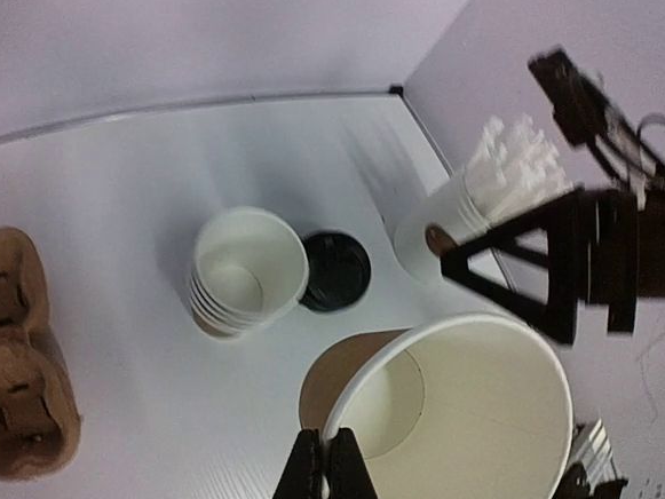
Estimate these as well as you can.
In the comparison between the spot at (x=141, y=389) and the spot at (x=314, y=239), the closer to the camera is the spot at (x=141, y=389).
